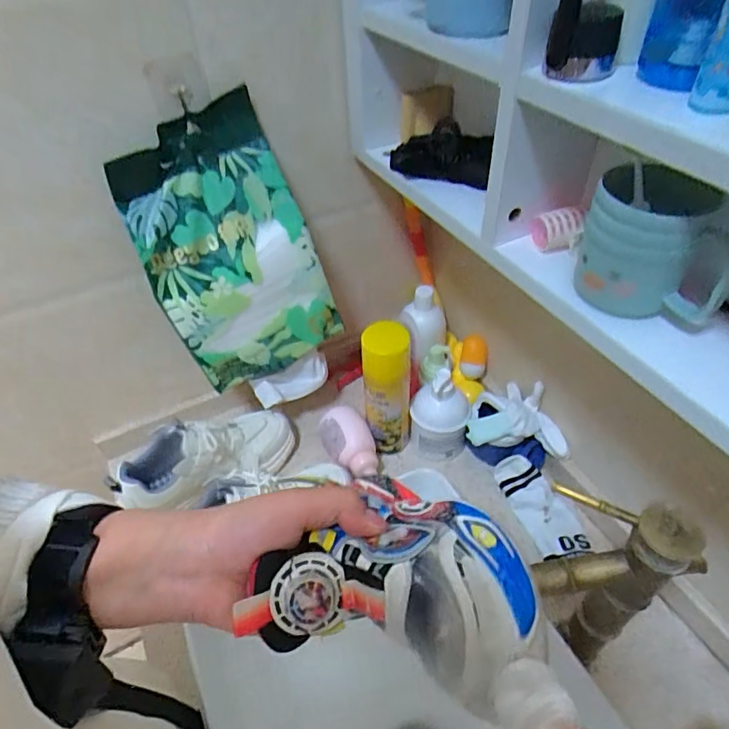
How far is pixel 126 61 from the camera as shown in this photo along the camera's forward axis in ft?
1.599

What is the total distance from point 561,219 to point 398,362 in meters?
0.263

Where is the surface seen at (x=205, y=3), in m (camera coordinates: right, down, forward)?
(-0.146, -0.332, 0.463)

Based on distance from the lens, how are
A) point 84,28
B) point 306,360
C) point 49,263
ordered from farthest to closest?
point 306,360 > point 49,263 > point 84,28

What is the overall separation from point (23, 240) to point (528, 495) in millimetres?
699

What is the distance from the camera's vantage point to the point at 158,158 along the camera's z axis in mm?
533

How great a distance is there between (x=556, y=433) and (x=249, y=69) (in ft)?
1.921

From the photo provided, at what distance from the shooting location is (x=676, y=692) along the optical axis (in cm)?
55.1

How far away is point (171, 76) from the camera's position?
53.5 centimetres

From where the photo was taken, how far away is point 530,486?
68.2 centimetres

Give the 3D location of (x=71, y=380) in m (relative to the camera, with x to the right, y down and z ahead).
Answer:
(-0.411, 0.022, 0.707)

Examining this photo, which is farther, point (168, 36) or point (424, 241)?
point (424, 241)

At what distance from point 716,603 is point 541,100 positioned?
54.4cm

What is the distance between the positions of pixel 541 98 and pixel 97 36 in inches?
15.66

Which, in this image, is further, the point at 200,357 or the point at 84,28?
the point at 200,357

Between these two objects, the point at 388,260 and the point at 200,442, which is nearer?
the point at 200,442

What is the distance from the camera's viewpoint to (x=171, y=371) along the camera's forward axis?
76.3 cm

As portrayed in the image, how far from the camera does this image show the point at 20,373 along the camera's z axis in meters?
0.665

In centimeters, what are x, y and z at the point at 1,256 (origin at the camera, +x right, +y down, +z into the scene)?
(-41.4, -12.3, 57.5)

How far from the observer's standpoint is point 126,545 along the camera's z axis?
10.71 inches

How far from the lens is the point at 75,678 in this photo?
0.805ft

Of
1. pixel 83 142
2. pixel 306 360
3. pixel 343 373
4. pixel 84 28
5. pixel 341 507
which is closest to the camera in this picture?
pixel 341 507

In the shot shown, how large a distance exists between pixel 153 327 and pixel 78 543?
474 mm
